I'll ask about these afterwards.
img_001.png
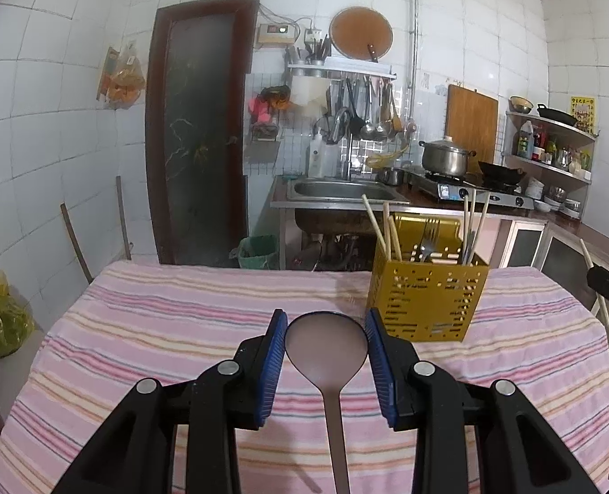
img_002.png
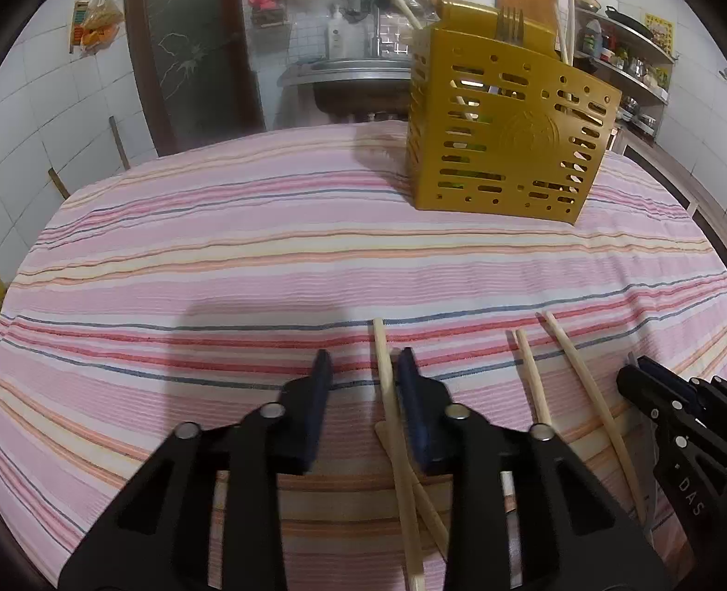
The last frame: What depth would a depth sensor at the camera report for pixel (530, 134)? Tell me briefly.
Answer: Roughly 0.14 m from the viewpoint.
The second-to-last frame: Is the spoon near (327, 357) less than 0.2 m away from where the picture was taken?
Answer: Yes
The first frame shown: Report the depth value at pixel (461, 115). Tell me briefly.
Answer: Roughly 1.40 m.
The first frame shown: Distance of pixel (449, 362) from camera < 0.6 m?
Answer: Yes
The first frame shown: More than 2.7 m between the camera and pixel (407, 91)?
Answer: No
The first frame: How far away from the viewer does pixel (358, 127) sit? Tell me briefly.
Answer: About 1.31 m from the camera.
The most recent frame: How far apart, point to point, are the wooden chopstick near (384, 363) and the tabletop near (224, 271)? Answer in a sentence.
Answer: It comes to 0.11 m.
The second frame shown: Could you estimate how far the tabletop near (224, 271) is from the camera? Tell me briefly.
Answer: Roughly 0.16 m.
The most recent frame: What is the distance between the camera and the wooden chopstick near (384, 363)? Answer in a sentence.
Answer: I'd estimate 0.12 m.
